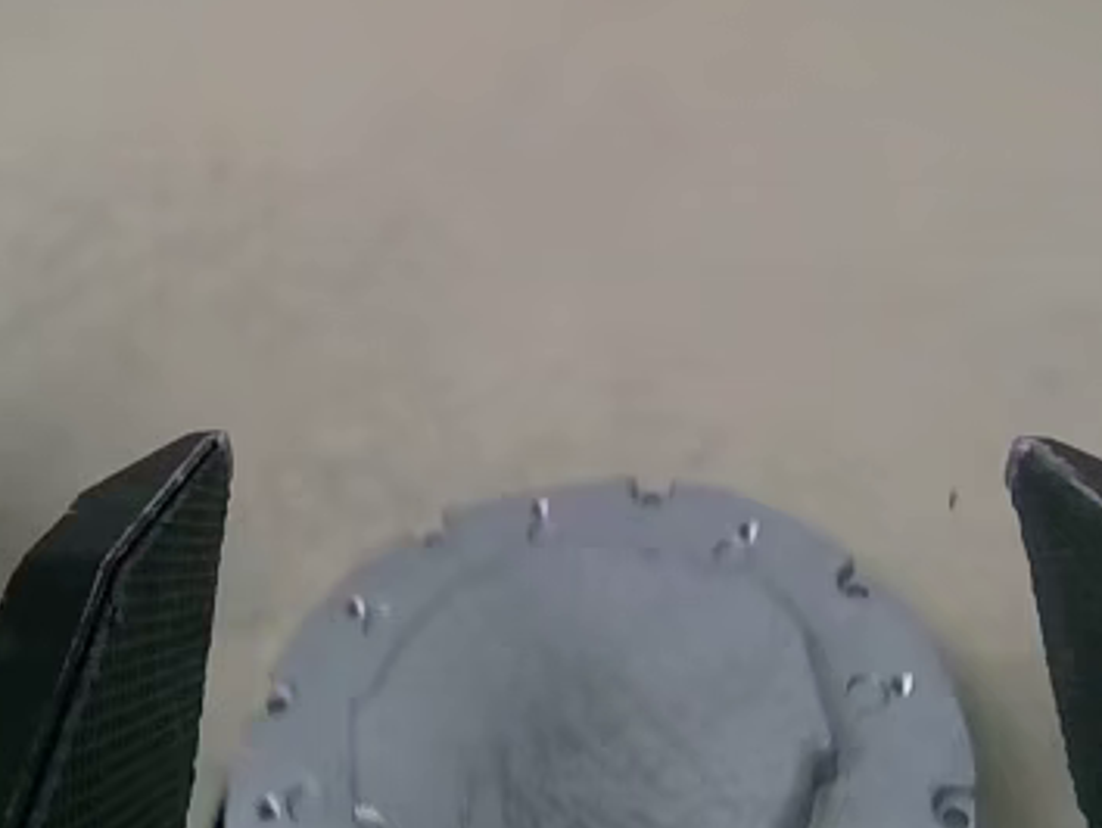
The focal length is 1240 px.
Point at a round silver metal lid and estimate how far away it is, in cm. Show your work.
Pixel: (605, 785)
Edges: (235, 762), (975, 762)
Apparent size = 975 - 235 = 740 px
Real size ≈ 7.5 cm
Distance from the camera = focal length × real size / apparent size = 1240 × 7.5 / 740 = 12.6 cm
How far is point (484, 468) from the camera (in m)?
0.211
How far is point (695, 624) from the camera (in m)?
0.130
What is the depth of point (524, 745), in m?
0.123
